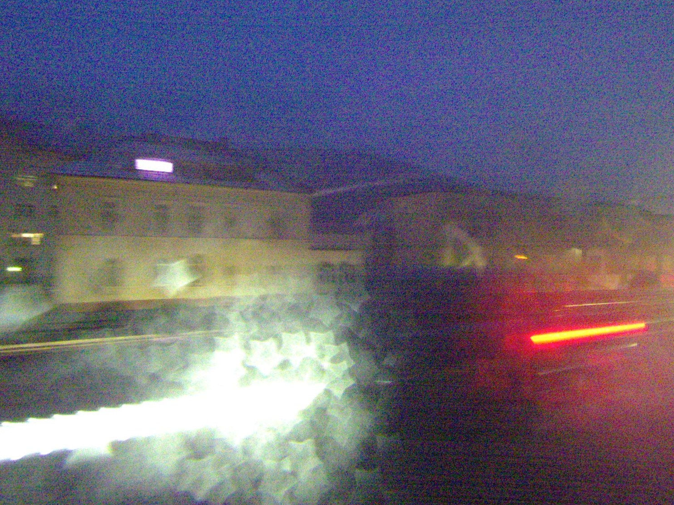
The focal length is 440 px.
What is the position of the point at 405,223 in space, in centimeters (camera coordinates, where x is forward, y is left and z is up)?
(5486, -838, 342)

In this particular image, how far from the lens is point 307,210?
132ft

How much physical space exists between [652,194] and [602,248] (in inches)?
1588

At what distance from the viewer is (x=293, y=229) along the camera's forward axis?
1575 inches

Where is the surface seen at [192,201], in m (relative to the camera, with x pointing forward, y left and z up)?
(35.18, 11.60, 3.95)

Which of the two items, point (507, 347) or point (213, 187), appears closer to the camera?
point (507, 347)

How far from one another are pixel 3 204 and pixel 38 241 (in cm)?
678

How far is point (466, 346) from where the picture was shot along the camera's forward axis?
10.7ft

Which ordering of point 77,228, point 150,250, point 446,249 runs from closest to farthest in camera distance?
point 77,228, point 150,250, point 446,249

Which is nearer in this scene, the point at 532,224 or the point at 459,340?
the point at 459,340

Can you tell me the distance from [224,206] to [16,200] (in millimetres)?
46867

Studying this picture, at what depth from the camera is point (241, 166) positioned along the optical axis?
37736 millimetres

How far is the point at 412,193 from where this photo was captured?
53938 mm

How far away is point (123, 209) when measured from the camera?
32.5 meters

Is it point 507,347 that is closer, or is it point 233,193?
point 507,347

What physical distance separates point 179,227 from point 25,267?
45749 millimetres

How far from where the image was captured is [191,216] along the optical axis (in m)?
35.4

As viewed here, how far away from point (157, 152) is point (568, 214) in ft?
175

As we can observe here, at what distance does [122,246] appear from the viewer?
3254 cm

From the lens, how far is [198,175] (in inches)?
1397

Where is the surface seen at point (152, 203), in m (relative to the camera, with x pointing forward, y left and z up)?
(33.55, 14.24, 3.65)

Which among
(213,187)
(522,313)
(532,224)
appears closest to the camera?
(522,313)

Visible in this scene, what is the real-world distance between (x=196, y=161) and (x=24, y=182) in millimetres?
45110
